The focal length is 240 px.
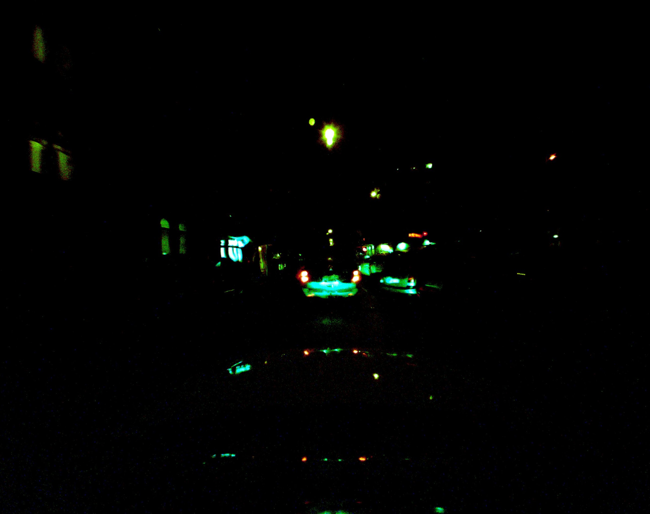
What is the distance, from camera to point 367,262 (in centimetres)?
1658

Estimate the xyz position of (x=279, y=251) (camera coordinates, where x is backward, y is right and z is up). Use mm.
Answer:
(-52513, -10681, 815)

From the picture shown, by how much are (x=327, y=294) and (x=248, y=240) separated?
15487 millimetres

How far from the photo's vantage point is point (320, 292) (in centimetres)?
748

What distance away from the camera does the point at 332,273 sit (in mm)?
7586

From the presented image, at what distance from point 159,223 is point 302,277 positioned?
8392mm

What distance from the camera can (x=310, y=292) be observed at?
7508 millimetres

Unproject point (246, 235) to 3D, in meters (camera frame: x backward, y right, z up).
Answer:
(-23.12, -7.92, 1.87)

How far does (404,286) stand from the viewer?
302 inches

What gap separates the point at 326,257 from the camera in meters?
7.67

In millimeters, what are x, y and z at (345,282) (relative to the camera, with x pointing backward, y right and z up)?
(-7559, 513, -837)

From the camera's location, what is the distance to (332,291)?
295 inches

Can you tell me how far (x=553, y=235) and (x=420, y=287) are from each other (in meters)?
13.0

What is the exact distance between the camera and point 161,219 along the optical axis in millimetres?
11557

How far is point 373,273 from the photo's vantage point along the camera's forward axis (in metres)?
13.9
